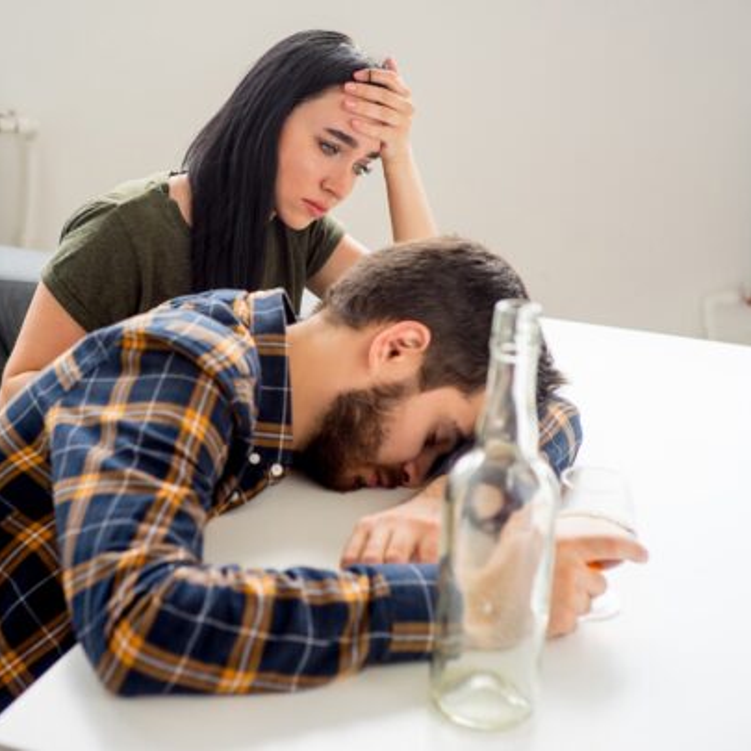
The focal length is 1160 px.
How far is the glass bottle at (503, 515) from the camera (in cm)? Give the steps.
Edges: (522, 299), (481, 730)
Actual span ~ 28.1 cm
Span in the image = sqrt((522 - 481)**2 + (730 - 299)**2) = 433 px
Distance from the camera = focal length * actual span / span in the image = 1160 * 28.1 / 433 = 75.3 cm
